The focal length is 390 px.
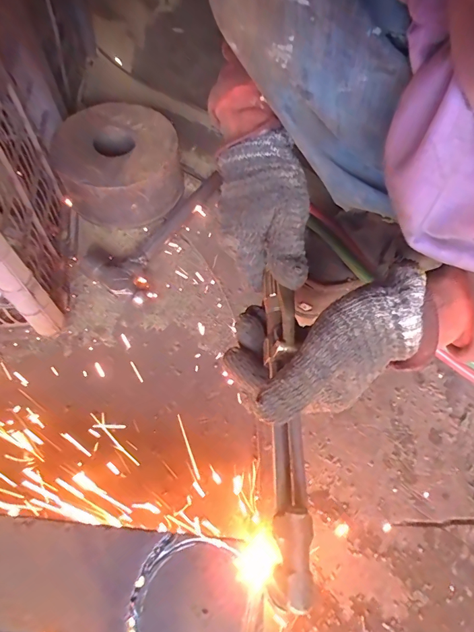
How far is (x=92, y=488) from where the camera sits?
37.9cm

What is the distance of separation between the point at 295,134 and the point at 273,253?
0.285 ft

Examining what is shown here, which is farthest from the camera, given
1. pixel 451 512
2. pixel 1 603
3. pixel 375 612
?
pixel 451 512

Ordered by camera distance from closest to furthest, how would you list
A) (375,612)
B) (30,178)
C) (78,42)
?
1. (375,612)
2. (30,178)
3. (78,42)

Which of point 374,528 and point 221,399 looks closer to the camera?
point 374,528

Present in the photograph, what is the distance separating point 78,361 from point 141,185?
8.91 inches

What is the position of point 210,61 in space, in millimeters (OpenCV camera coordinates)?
(-48, -459, 700)

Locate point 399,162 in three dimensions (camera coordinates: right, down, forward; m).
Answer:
(0.088, -0.084, 0.211)

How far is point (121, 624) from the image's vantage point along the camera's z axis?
28.3cm

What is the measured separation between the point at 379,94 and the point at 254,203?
0.392 ft

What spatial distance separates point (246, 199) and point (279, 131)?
6.3cm

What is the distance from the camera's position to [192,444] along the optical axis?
0.420m

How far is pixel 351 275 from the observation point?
45.6cm

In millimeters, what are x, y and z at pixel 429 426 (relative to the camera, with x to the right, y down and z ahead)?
(209, 120, 421)

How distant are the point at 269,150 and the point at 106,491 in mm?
355

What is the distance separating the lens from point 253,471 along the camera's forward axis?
1.326 ft

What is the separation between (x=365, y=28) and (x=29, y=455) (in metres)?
0.445

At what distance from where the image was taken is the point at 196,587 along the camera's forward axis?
29.9 centimetres

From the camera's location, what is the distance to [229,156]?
33.8 cm

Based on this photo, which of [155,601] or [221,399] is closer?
[155,601]

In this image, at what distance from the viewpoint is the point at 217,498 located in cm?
39.2

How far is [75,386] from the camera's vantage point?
0.435 m

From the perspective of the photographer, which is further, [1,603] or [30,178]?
[30,178]
